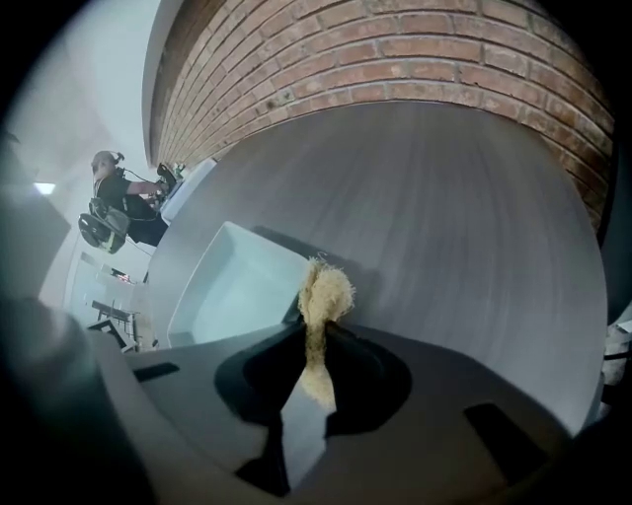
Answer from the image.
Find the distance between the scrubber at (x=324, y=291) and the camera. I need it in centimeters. 10.5 centimeters
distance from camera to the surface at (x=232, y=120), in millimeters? 558 millimeters
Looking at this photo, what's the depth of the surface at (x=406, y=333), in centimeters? 9.5 centimeters
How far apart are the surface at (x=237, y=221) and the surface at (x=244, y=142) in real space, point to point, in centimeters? 59.4 centimeters
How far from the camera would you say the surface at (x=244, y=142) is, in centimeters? 58.0 centimeters
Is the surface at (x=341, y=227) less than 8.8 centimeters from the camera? no
